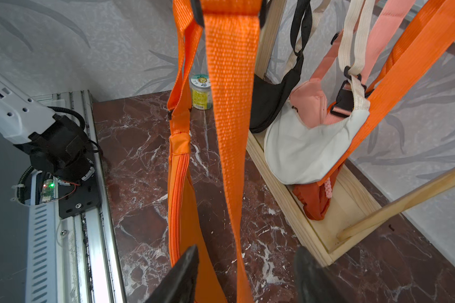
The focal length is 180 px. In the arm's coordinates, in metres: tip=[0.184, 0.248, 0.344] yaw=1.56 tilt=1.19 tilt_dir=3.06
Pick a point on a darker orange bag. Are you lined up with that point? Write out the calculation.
Darker orange bag: at (313, 200)
Spot straight below the gripper: (216, 300)
Gap right in the picture ≈ 0.193 m
Gap up in the picture ≈ 0.165 m
Picture right, in the arm's axes = (cos(yaw), sin(yaw)) = (cos(1.56), sin(1.56)) = (0.011, 1.000)
Picture up, in the arm's axes = (-sin(yaw), cos(yaw)) = (-1.000, 0.011)
Move = gap right × picture right + gap up × picture up = 0.193 × (0.011, 1.000) + 0.165 × (-1.000, 0.011) = (-0.163, 0.195) m
New position = tip + move = (0.184, 0.248) + (-0.163, 0.195) = (0.021, 0.443) m
Distance to move = √((-0.163)² + 0.195²) = 0.254 m
Lined up (within 0.02 m)? 0.254 ≥ 0.02, so no
